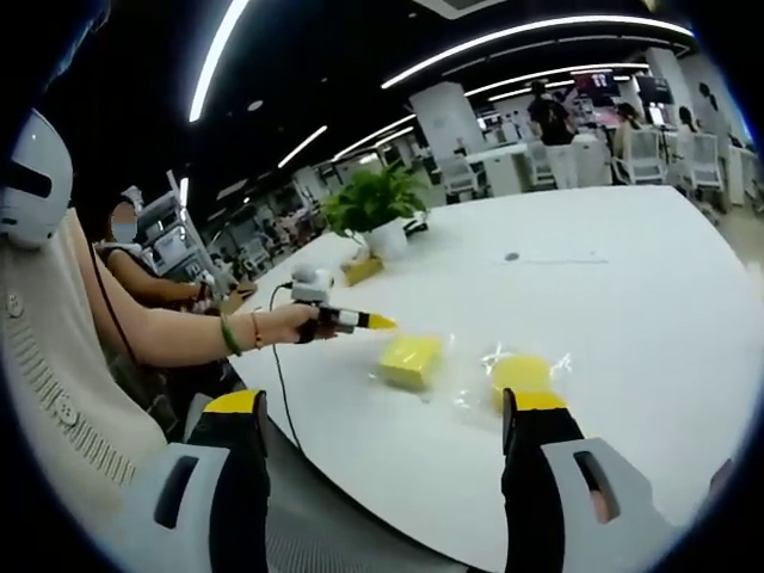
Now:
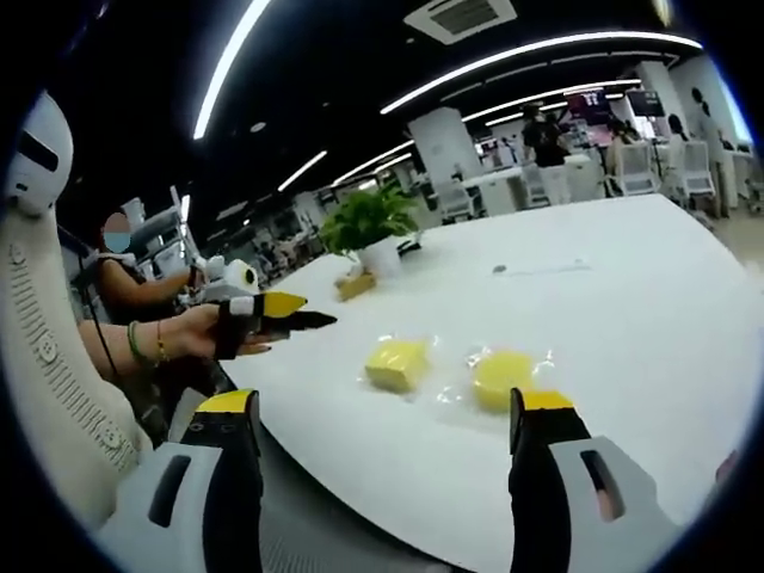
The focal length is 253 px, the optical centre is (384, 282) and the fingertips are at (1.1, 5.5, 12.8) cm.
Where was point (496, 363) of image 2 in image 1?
[514, 366]
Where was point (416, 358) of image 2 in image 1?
[432, 357]
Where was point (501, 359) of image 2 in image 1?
[520, 362]
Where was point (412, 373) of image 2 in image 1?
[428, 372]
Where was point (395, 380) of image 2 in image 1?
[411, 379]
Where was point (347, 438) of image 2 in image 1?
[364, 440]
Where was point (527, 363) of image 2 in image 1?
[544, 366]
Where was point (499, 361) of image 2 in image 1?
[518, 363]
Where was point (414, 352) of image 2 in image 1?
[430, 351]
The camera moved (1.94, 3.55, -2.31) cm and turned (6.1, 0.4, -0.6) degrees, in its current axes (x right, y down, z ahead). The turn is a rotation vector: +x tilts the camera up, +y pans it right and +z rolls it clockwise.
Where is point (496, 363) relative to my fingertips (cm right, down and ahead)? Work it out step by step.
Same point in image 1: (514, 366)
Lens distortion: too large to triangulate
Depth ≈ 28.9 cm
Right of the camera ≈ 14.3 cm
Down from the camera ≈ 10.3 cm
Offset = (right, down, depth) - fingertips = (14.3, 10.3, 28.9) - (1.1, 5.5, 12.8) = (13.2, 4.8, 16.1) cm
Would the fingertips close on that exact spot? no
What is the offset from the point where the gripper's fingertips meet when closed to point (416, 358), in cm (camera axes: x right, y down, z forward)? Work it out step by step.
Same point in image 1: (432, 357)
Lens distortion: small
With the camera's turn undone = (432, 357) rotated by (-6.1, -0.4, 0.6) degrees = (431, 388)
Shift in y = 388 - 358 = 30 px
Pixels from centre = 388 - 282 = 106 px
Depth = (focal length * move down - pixels from centre * move ahead) / shift = (253 * 3.55 - 106 * (-2.31)) / 30 = (898.15 - (-244.86)) / 30 = 1143.01 / 30 = 38.1 cm
Right of the camera ≈ 5.0 cm
Down from the camera ≈ 11.9 cm
Offset = (right, down, depth) - fingertips = (5.0, 11.9, 38.1) - (1.1, 5.5, 12.8) = (3.9, 6.4, 25.3) cm
Would the fingertips close on that exact spot? no
